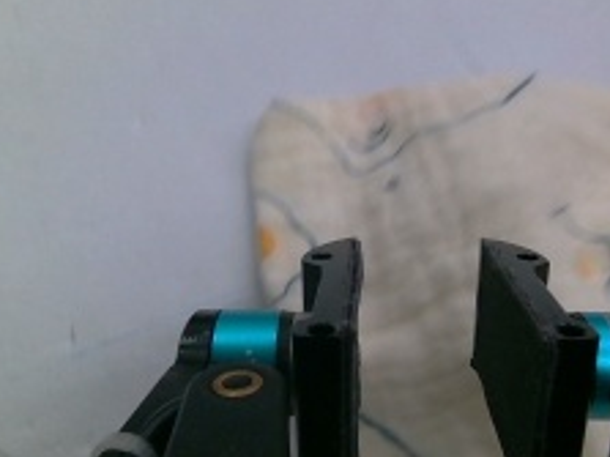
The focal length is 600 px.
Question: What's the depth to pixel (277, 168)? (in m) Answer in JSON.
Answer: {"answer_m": 0.145}

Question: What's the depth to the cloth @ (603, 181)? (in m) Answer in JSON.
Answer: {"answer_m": 0.147}

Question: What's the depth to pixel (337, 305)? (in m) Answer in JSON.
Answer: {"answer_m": 0.079}

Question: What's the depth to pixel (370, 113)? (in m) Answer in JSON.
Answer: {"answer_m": 0.156}

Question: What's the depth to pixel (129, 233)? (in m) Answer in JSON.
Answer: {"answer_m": 0.132}

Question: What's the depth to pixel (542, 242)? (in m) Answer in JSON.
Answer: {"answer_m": 0.130}

